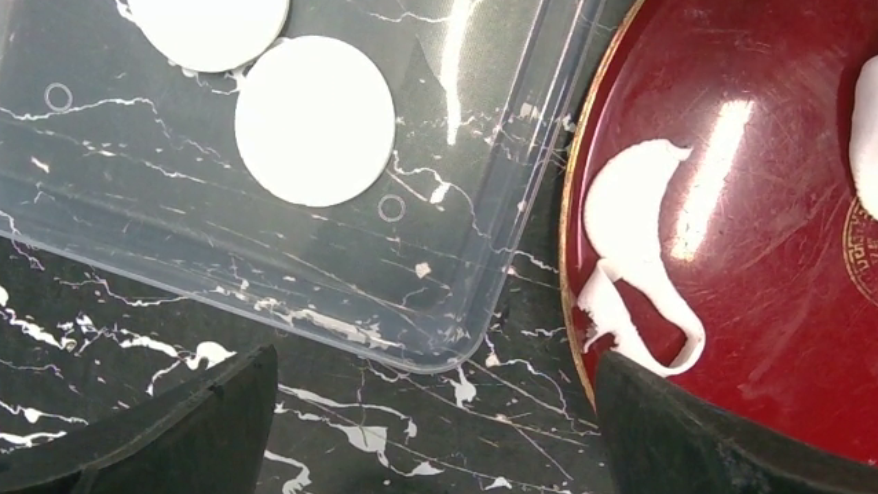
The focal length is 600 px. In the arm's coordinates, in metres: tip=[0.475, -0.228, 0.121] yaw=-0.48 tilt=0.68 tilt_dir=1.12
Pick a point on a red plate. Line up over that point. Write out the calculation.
Red plate: pixel (867, 318)
Spot straight below the gripper: (440, 285)
Gap right in the picture ≈ 0.175 m
Gap up in the picture ≈ -0.011 m
Picture right, in the arm's axes = (cos(yaw), sin(yaw)) = (cos(-0.48), sin(-0.48)) = (0.887, -0.462)
Picture up, in the arm's axes = (-sin(yaw), cos(yaw)) = (0.462, 0.887)
Move = gap right * picture right + gap up * picture up = 0.175 * (0.887, -0.462) + (-0.011) * (0.462, 0.887) = (0.150, -0.091) m
New position = tip + move = (0.475, -0.228) + (0.150, -0.091) = (0.625, -0.319) m
Distance to move = sqrt(0.150^2 + (-0.091)^2) = 0.175 m
Lined up before moving (within 0.02 m)? 0.175 >= 0.02, so no
